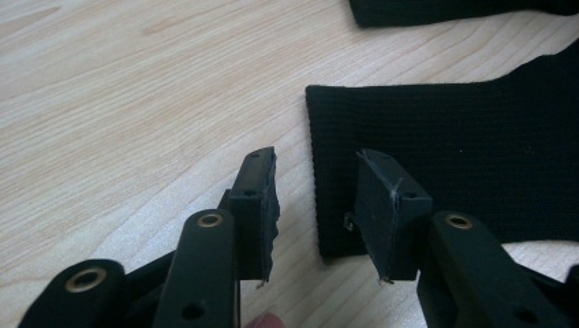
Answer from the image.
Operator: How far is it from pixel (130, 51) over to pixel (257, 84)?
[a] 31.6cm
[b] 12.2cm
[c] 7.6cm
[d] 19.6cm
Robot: [c] 7.6cm
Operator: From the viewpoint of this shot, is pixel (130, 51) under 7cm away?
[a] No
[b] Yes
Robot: [a] No
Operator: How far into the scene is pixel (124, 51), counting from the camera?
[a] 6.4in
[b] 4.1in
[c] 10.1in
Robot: [a] 6.4in
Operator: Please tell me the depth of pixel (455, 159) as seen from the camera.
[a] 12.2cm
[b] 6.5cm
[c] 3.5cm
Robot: [a] 12.2cm
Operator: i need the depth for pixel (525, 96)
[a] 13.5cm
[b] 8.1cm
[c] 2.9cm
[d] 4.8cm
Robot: [a] 13.5cm
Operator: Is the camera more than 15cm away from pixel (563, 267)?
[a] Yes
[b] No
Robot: [b] No
